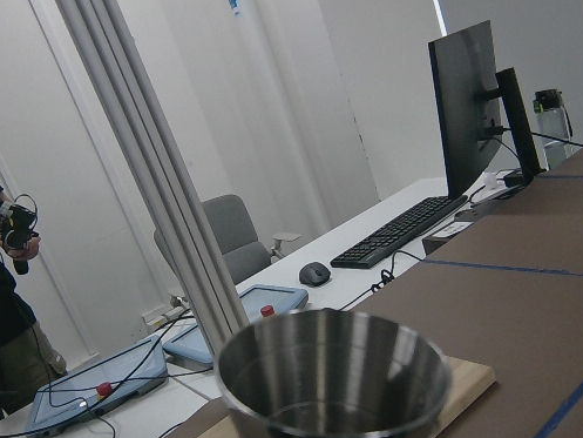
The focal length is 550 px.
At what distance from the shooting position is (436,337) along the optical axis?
71.5cm

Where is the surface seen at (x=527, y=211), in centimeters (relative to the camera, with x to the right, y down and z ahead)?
(44.3, -1.3, 103.7)

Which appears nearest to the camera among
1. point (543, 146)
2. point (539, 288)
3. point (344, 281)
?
point (539, 288)

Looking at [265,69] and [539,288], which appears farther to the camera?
[265,69]

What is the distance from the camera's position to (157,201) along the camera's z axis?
67.5 centimetres

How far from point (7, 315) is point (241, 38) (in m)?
1.75

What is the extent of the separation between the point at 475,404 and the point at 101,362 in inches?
36.71

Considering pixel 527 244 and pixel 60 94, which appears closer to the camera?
pixel 527 244

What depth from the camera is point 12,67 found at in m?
2.36

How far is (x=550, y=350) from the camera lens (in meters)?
0.61

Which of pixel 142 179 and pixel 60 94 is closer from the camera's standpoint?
pixel 142 179

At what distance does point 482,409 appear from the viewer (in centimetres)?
55.1

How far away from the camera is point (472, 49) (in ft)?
4.13

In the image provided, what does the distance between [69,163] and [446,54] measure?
6.286 feet

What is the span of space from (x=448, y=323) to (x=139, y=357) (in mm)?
738

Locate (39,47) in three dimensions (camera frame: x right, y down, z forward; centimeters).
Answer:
(-111.3, -75.5, 242.3)

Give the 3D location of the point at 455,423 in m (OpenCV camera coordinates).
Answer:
(0.166, 0.206, 0.545)

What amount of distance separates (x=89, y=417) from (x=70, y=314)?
157.0 cm

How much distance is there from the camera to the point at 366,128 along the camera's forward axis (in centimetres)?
253.6

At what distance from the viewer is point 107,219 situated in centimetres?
258.4

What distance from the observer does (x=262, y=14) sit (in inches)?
106.70

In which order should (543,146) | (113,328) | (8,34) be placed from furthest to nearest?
(113,328) > (8,34) > (543,146)

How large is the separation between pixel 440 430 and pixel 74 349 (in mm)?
2313
